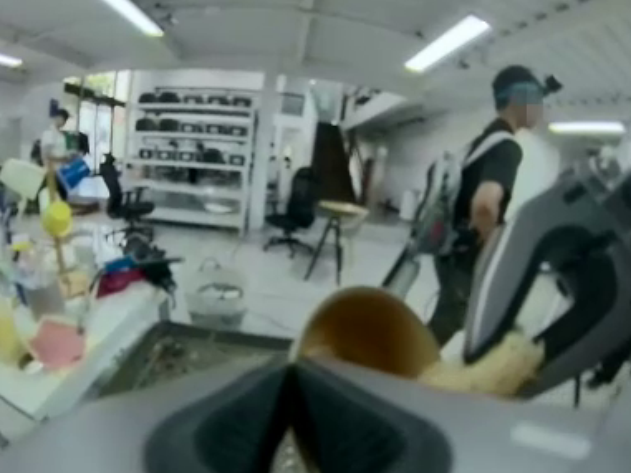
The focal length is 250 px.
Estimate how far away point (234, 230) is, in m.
3.789
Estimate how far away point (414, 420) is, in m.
0.047
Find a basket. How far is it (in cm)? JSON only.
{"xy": [216, 303], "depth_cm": 127.6}
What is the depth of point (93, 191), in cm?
419.5
